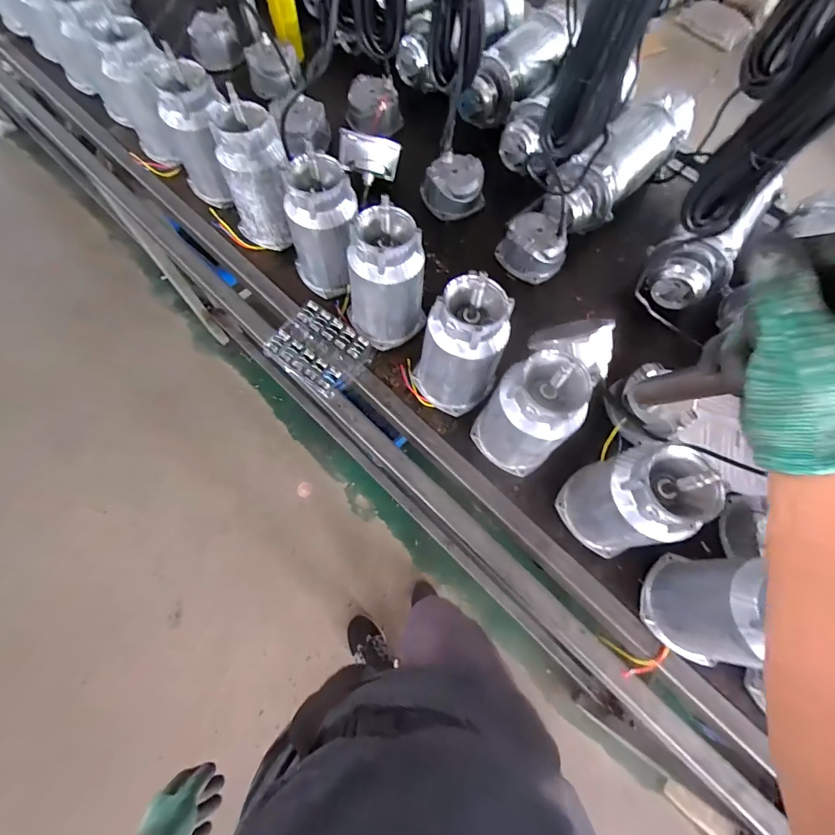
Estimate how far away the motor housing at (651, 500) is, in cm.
54.3
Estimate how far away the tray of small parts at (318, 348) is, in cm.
73.0
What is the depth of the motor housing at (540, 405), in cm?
59.1
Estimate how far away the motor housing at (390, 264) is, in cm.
66.9
